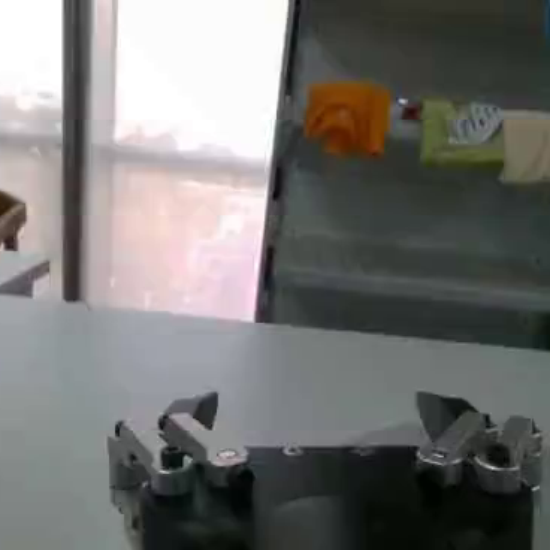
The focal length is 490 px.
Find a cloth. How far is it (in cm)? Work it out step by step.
Pixel: (350, 105)
Endpoints: (305, 116), (389, 120)
Span in the image = sqrt((389 - 305)**2 + (120 - 116)**2) = 84 px
Actual span ~ 18.5 cm
Depth = focal length * actual span / span in the image = 490 * 18.5 / 84 = 107.9 cm
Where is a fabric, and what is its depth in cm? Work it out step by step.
Pixel: (462, 139)
Endpoints: (422, 133), (501, 133)
Span in the image = 501 - 422 = 79 px
Actual span ~ 18.1 cm
Depth = focal length * actual span / span in the image = 490 * 18.1 / 79 = 112.3 cm
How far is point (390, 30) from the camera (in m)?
1.417
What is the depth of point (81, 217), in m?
1.746
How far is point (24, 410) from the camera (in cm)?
38.6
